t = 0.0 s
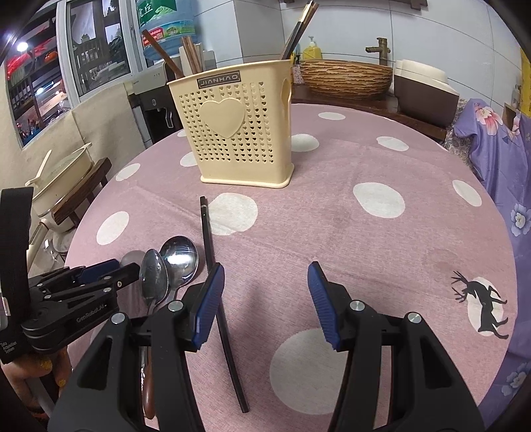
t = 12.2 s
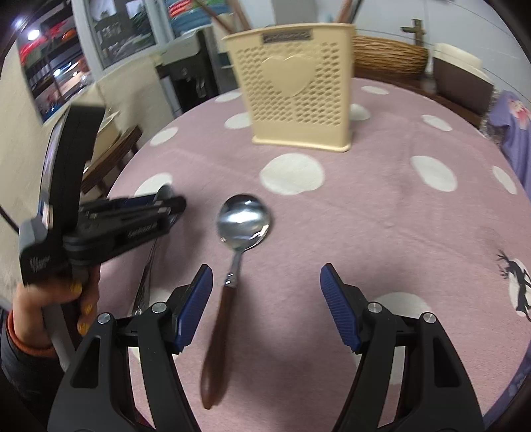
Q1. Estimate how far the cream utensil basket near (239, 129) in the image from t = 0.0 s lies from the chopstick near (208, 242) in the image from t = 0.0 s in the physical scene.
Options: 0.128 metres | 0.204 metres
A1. 0.128 metres

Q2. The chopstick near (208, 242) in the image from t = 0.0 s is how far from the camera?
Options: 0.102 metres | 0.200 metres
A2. 0.200 metres

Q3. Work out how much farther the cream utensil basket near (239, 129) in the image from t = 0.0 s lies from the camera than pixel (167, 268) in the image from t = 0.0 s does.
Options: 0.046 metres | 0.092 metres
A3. 0.046 metres

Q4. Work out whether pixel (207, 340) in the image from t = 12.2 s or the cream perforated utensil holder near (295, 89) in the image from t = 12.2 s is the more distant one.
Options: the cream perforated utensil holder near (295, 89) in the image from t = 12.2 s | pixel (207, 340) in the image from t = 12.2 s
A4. the cream perforated utensil holder near (295, 89) in the image from t = 12.2 s

